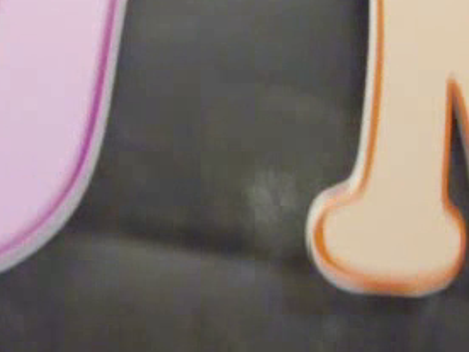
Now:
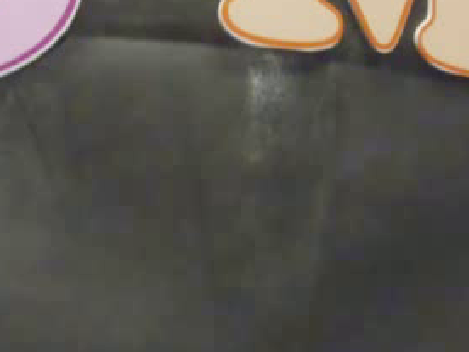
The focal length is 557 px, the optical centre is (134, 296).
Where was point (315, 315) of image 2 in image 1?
out of view
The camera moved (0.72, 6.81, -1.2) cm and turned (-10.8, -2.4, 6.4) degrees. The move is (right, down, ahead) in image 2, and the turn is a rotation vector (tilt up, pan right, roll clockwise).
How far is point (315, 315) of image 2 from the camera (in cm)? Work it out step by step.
In image 1: out of view, so can't triangulate
Depth ≈ 48.5 cm
